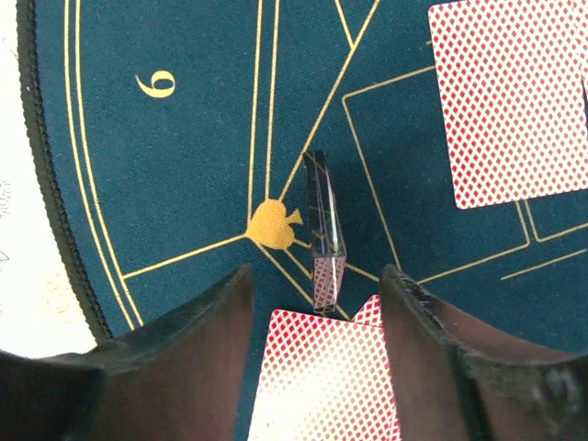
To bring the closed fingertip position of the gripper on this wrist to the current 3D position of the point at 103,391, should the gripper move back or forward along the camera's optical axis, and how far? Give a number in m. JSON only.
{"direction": "back", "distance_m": 0.100}

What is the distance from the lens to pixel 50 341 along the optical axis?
0.614 feet

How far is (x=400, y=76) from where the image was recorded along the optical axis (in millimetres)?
169

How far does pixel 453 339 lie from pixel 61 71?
185mm

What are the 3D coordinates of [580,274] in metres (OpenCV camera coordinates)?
(0.131, 0.025, 0.172)

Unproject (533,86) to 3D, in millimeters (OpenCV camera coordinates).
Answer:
(105, -59, 167)

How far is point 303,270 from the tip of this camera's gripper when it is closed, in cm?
2.9

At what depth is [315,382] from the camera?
0.18 m

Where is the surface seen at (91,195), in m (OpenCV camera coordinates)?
(-0.088, -0.011, 0.178)

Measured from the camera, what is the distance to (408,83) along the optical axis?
0.17 meters

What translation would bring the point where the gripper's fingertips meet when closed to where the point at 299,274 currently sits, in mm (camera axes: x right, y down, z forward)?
(-6, 4, 28)

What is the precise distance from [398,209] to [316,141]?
0.05m

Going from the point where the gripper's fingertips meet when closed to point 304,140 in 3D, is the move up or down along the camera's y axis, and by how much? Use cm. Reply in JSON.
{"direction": "up", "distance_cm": 5.5}

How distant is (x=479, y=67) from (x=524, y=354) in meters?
0.14

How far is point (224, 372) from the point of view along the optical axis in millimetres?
98

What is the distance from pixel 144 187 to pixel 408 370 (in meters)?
0.14

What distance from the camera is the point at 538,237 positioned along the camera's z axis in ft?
0.56

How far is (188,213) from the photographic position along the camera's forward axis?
0.18 meters

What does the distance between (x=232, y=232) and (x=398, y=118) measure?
0.09m

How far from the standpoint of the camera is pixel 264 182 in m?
0.17

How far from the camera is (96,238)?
7.04 inches

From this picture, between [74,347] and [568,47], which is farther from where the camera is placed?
[74,347]

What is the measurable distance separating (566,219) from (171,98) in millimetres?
182
